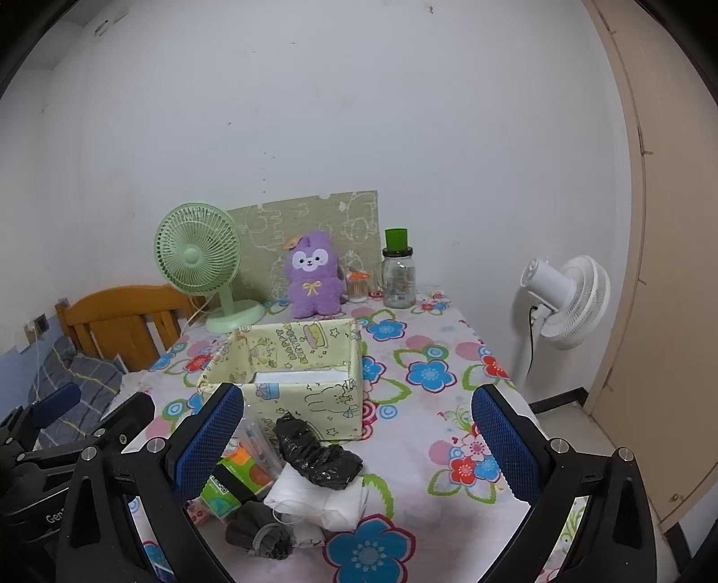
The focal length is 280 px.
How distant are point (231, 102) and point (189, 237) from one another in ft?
1.396

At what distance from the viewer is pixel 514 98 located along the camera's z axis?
55.2 centimetres

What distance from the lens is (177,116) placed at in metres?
0.545

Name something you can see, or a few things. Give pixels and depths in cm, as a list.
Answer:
- green tissue pack [236,482]: 21.1 cm
- black crumpled bag [317,455]: 24.3 cm
- yellow cartoon-print box [287,372]: 43.9 cm
- white floor fan [566,301]: 60.4 cm
- white cloth [321,496]: 21.1 cm
- purple plush toy [312,274]: 65.0 cm

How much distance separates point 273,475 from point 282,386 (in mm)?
98

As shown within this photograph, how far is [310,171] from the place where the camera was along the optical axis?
25.97 inches

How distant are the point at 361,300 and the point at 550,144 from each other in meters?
0.798

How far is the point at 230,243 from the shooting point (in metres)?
0.533

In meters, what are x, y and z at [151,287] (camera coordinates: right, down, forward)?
(-0.680, -0.066, 0.730)

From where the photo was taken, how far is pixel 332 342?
1.378 feet

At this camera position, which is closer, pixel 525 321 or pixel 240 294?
pixel 240 294

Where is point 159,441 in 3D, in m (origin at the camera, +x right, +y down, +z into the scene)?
(-0.062, 0.042, 0.062)

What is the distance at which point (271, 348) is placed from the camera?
425 mm

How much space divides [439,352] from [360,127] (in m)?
0.585

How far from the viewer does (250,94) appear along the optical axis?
21.63 inches

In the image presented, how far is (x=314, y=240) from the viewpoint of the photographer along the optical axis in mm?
699

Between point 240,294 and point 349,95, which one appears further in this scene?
point 240,294

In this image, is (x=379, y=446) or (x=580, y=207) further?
(x=580, y=207)
